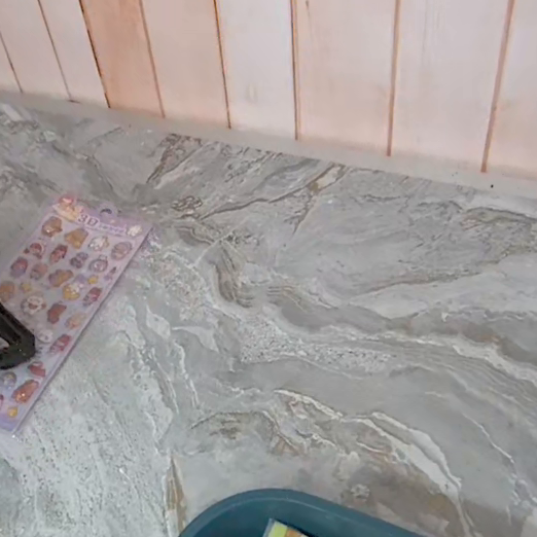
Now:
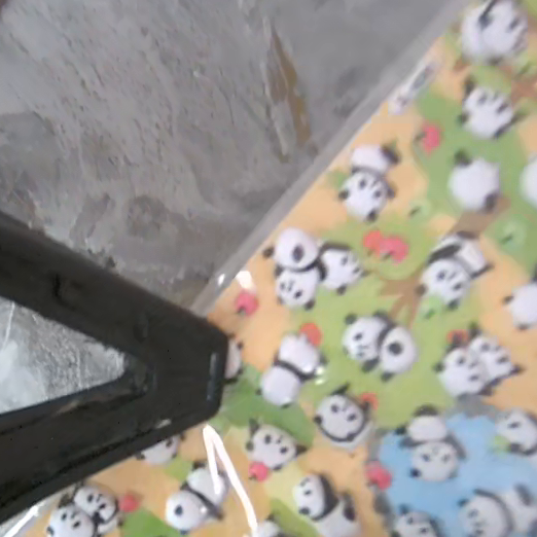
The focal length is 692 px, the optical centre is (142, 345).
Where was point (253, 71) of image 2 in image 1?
[165, 487]
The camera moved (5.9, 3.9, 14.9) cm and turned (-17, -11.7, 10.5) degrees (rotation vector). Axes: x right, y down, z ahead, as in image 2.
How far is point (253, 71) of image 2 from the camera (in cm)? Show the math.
Same point in image 1: (165, 487)
Lens distortion: small, but non-square pixels can throw off triangulation
Depth by eye: about 25.2 cm
